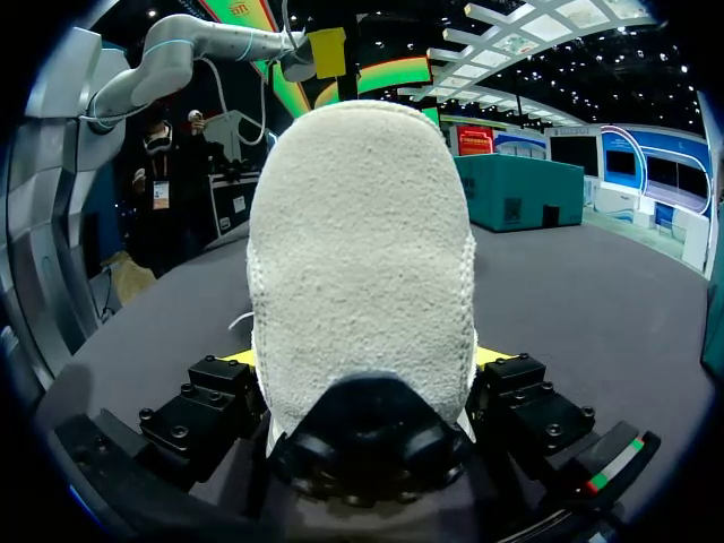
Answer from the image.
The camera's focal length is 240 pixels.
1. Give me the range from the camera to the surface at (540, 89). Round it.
408 cm
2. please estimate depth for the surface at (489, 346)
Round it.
14 cm
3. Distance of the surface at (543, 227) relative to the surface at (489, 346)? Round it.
40 cm
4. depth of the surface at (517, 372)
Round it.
6 cm
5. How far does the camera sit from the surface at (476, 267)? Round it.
26 cm
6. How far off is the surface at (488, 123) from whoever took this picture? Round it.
609 cm
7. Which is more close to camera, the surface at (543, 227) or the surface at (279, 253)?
the surface at (279, 253)
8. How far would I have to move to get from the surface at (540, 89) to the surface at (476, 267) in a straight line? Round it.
772 cm
